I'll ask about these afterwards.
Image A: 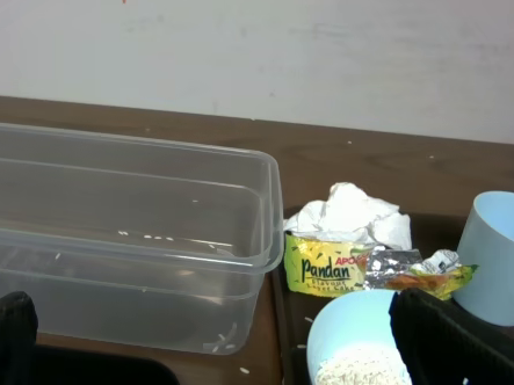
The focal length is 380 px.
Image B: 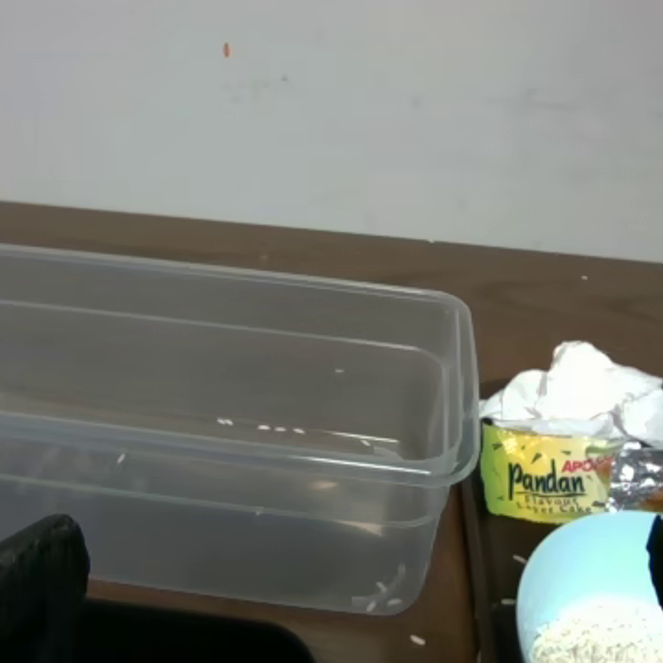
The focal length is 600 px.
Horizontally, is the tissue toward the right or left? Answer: Right
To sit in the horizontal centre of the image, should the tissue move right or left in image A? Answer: Left
